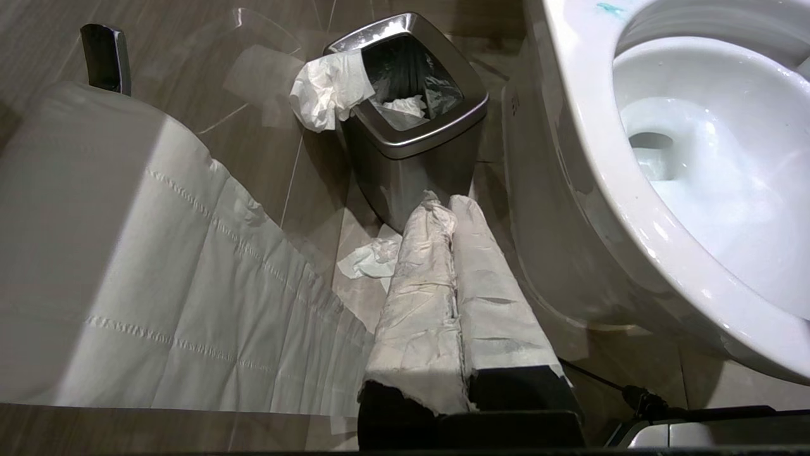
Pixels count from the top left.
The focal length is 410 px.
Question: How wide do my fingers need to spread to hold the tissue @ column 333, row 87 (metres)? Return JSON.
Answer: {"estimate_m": 0.105}

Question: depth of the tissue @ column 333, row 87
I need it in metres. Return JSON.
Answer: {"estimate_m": 0.552}

